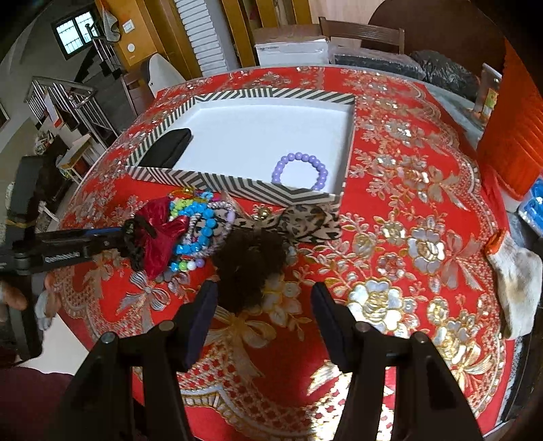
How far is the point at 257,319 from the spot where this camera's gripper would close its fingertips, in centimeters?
4.8

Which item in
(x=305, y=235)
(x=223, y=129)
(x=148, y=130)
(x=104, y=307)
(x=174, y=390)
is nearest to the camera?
(x=174, y=390)

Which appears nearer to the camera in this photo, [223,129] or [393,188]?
[393,188]

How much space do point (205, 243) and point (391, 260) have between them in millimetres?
173

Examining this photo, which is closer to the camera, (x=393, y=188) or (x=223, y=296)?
(x=223, y=296)

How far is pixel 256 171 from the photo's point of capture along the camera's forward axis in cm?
24.6

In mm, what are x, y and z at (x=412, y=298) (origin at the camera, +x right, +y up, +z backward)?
(131, -57, -140)

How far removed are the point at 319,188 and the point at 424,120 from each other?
297 millimetres

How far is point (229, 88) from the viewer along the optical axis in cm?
44.4

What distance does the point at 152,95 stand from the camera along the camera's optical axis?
95.9cm

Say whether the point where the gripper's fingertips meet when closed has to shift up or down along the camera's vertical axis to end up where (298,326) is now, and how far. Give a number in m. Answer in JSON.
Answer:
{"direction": "down", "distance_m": 0.038}

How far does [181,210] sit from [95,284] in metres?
0.172

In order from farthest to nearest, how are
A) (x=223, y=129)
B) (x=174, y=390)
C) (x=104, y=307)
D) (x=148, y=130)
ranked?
(x=148, y=130)
(x=223, y=129)
(x=104, y=307)
(x=174, y=390)

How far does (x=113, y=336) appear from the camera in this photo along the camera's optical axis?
60mm

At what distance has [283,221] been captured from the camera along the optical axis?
16.5 cm

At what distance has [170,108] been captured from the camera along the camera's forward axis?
0.464 metres

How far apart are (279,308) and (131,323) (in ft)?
0.525

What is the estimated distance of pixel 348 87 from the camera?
0.349 metres

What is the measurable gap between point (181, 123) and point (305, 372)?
44.7cm

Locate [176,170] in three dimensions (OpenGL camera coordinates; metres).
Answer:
(-0.100, 0.073, -0.223)

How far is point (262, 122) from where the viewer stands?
303mm

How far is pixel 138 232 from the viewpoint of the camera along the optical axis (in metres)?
0.197

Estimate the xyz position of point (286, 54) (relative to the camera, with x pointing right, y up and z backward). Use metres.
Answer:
(0.085, 0.617, -0.518)

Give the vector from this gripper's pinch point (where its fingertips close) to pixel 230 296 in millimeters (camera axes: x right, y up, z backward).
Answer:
(-27, -17, -36)

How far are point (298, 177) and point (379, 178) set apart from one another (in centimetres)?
9.7

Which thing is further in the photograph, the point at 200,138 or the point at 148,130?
the point at 148,130

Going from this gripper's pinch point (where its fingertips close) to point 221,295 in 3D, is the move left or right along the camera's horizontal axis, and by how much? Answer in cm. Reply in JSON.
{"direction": "left", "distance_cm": 3.5}
